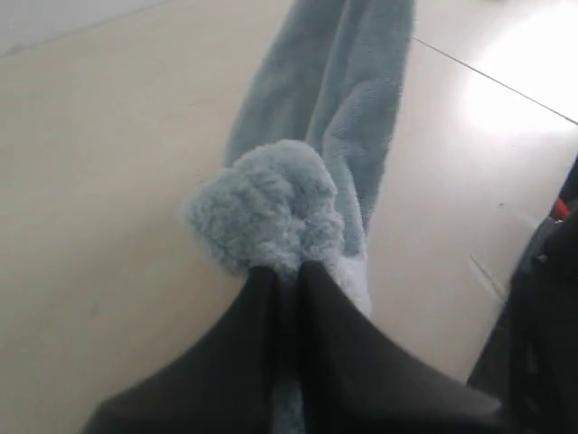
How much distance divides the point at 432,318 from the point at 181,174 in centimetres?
32.3

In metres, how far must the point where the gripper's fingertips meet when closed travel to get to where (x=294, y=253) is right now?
0.016

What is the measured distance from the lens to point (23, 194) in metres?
0.474

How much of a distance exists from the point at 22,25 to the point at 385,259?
0.578m

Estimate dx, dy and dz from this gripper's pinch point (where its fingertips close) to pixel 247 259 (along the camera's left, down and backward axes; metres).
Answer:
(0.012, -0.015, -0.002)

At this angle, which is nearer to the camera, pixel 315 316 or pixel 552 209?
pixel 315 316

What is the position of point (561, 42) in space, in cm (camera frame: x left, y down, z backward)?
(-59.0, -33.3, -96.6)

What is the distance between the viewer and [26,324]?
1.277ft

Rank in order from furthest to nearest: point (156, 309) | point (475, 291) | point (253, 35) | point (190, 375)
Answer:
point (253, 35), point (475, 291), point (156, 309), point (190, 375)

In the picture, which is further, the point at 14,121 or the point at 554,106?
the point at 554,106

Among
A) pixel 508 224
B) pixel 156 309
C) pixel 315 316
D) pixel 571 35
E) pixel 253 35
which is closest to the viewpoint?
pixel 315 316

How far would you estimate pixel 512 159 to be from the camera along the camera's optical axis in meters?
0.662

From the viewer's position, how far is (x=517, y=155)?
671 mm

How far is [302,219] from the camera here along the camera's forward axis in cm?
12.6

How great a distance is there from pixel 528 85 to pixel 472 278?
19.11 inches

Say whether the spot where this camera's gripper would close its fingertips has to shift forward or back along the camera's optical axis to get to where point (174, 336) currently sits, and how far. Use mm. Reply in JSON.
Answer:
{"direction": "forward", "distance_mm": 284}

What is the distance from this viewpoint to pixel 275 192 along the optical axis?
0.125 meters

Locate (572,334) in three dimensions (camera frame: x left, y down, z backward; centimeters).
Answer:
(-29.3, 14.2, -46.1)

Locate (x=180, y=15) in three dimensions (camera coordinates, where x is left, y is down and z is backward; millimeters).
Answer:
(183, -310, -768)

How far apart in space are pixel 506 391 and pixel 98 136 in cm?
52.4

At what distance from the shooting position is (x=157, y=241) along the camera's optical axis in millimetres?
465

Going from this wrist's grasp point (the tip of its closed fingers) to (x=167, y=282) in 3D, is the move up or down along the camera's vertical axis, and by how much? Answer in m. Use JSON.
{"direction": "down", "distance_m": 0.052}

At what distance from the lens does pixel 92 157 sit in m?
0.525

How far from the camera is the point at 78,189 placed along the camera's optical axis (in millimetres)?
491

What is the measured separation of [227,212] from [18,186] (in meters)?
0.448

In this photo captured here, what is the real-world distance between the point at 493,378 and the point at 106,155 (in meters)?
0.480
